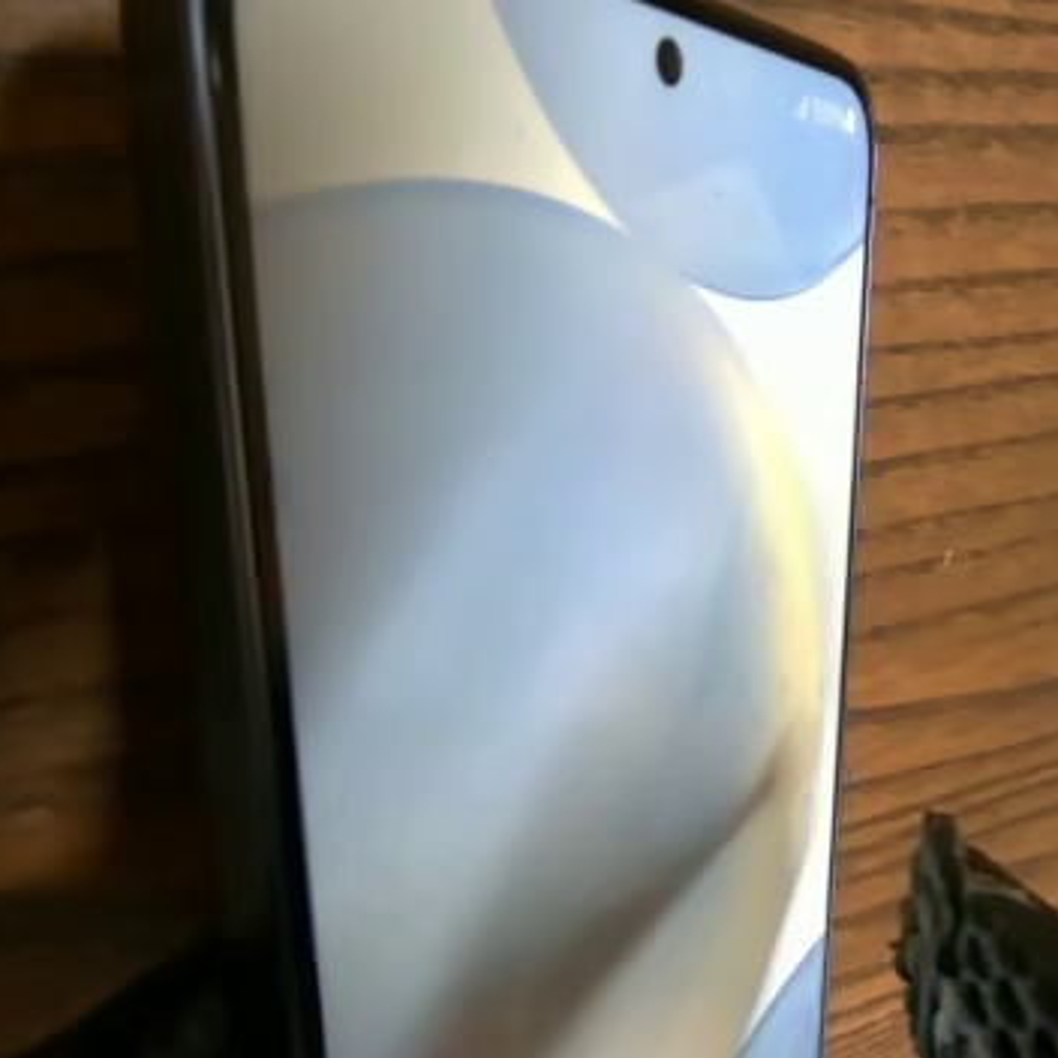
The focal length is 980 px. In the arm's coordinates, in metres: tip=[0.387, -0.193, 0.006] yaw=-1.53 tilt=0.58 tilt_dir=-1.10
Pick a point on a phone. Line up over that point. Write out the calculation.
Phone: pixel (536, 602)
Going straight down, the gripper lands at: (640, 882)
Error right in the image ≈ -0.012 m
Error up in the image ≈ 0.032 m
Image right, in the arm's axes = (cos(yaw), sin(yaw)) = (cos(-1.53), sin(-1.53)) = (0.041, -0.999)
Image up, in the arm's axes = (-sin(yaw), cos(yaw)) = (0.999, 0.041)
Move = error right × image right + error up × image up = -0.012 × (0.041, -0.999) + 0.032 × (0.999, 0.041) = (0.031, 0.013) m
Target = tip + move = (0.387, -0.193) + (0.031, 0.013) = (0.418, -0.180) m
Distance to move = √(0.031² + 0.013²) = 0.034 m
Lined up to begin with (within 0.02 m)? 0.034 ≥ 0.02, so no
